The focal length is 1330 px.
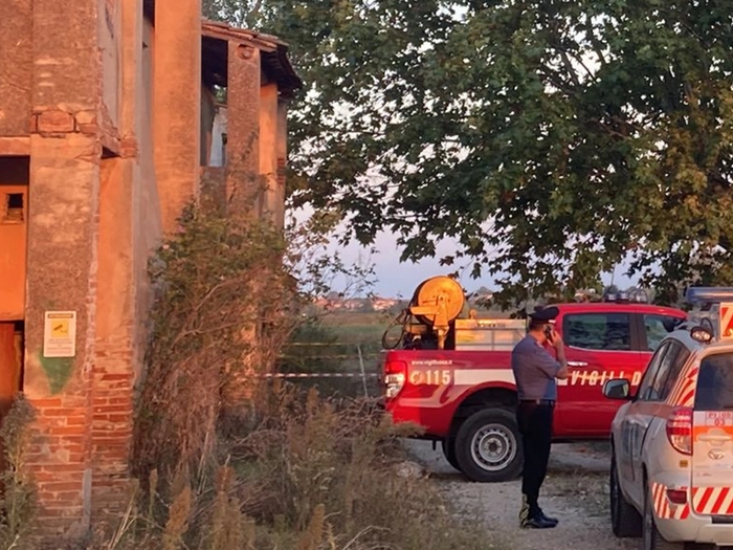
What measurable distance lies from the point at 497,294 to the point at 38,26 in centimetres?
1405

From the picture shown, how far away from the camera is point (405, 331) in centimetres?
1612

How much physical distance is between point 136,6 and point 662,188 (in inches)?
409

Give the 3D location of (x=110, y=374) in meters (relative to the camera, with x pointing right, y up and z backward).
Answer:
(-2.32, -0.90, -12.17)

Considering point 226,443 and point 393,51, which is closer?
point 226,443

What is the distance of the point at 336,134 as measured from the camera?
80.3 ft

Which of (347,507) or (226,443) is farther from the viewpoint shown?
(226,443)

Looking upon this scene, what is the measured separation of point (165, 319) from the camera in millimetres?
13209

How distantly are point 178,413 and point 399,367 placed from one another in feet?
10.2

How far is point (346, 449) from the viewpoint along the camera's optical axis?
10995 millimetres

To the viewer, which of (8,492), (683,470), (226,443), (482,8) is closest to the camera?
(8,492)

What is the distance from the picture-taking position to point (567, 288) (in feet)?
72.2

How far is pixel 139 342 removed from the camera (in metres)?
12.8

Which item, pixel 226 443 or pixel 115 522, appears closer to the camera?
pixel 115 522

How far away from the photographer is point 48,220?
10.1 metres

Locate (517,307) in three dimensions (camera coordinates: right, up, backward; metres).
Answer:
(2.65, -0.57, -23.27)

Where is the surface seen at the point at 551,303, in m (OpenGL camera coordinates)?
(3.01, -0.46, -21.57)

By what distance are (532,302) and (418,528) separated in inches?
549

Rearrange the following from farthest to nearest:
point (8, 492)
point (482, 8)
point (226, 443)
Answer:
point (482, 8) → point (226, 443) → point (8, 492)

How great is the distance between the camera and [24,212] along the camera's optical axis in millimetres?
12358

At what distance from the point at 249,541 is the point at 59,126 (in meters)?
3.94

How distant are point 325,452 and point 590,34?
12789mm

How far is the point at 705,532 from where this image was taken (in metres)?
8.86
